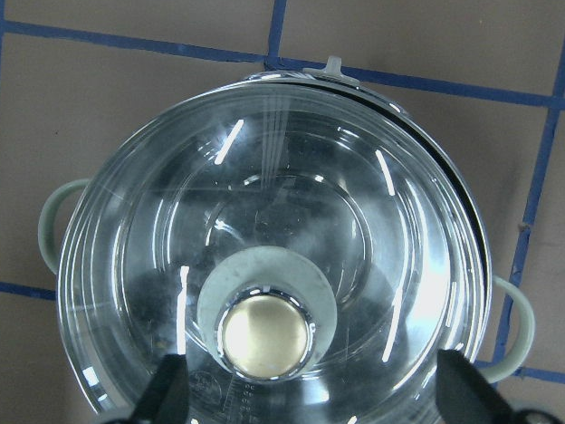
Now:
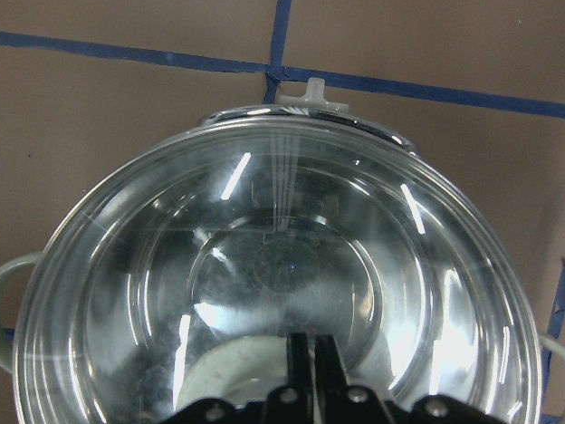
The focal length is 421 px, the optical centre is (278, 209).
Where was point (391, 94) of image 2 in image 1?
[371, 82]
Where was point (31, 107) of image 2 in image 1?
[58, 90]
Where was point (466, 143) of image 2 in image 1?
[436, 125]
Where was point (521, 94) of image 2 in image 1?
[482, 83]
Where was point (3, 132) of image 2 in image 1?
[33, 112]
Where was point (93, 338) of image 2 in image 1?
[121, 273]
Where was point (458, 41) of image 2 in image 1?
[429, 36]
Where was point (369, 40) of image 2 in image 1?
[353, 35]
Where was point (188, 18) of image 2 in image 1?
[197, 14]
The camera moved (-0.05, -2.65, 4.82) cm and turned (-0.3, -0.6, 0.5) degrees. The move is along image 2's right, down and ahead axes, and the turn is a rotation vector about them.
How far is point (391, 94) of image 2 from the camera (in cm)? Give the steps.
Same point in image 1: (371, 82)
Lens distortion: small
With the camera's turn undone = (371, 82) rotated by (0.3, 0.6, -0.5) degrees = (375, 78)
Parallax in x = 375 - 391 = -16 px
Pixels from centre = 375 - 278 = 97 px
Depth = (focal length × move right - pixels from centre × move ahead) / parallax = (421 × (-0.05) - 97 × 4.82) / (-16) = (-21.05 - 467.54) / (-16) = -488.59 / (-16) = 30.5 cm
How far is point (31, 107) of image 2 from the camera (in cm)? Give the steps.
Same point in image 1: (58, 90)
Lens distortion: small
With the camera's turn undone = (58, 90) rotated by (0.3, 0.6, -0.5) degrees = (62, 90)
Parallax in x = 62 - 31 = 31 px
Pixels from centre = 62 - 278 = -216 px
Depth = (focal length × move right - pixels from centre × move ahead) / parallax = (421 × (-0.05) - (-216) × 4.82) / 31 = (-21.05 - (-1041.12)) / 31 = 1020.07 / 31 = 32.9 cm
